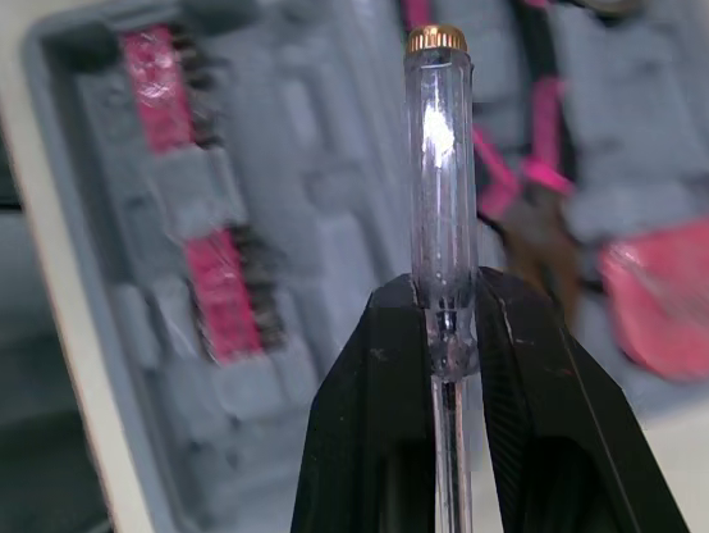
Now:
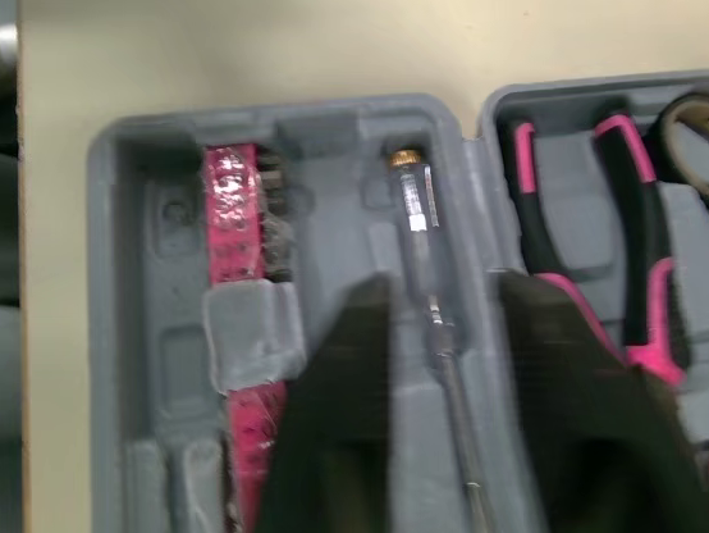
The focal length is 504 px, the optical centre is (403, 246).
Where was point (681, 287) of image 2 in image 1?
[572, 105]
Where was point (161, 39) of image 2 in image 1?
out of view
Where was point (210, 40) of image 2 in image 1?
out of view
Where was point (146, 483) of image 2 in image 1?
[135, 317]
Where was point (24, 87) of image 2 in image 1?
out of view
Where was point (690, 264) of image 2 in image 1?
[585, 83]
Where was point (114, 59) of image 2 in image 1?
out of view
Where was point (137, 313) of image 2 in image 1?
[101, 189]
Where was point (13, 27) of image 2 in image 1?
out of view
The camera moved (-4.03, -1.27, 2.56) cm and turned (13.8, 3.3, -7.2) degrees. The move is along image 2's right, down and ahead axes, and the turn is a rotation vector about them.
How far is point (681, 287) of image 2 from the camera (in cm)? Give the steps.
In image 1: (572, 105)
Lens distortion: small
Without the rotation = (572, 105) rotated by (-13.8, -3.3, 7.2) degrees = (544, 250)
Parallax in x = 544 - 681 = -137 px
Pixels from centre = 544 - 403 = 141 px
Depth = (focal length × move right - pixels from centre × move ahead) / parallax = (504 × (-4.03) - 141 × 2.56) / (-137) = (-2031.12 - 360.96) / (-137) = -2392.08 / (-137) = 17.5 cm
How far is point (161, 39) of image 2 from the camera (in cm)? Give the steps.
In image 1: out of view, so can't triangulate
Estimated depth ≈ 19.1 cm
